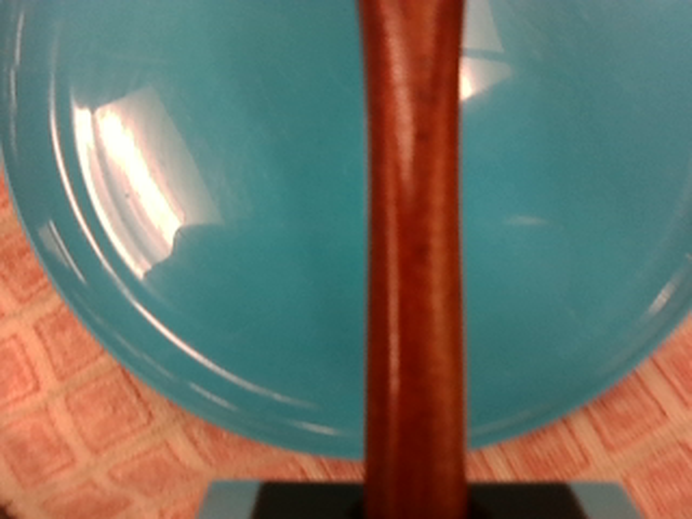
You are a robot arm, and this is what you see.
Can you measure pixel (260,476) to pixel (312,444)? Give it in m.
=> 0.025
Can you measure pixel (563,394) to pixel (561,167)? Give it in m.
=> 0.055
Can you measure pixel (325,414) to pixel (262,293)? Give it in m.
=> 0.033
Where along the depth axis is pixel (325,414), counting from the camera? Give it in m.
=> 0.161
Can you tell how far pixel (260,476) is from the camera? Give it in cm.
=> 17.5
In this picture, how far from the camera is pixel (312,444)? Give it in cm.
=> 16.0
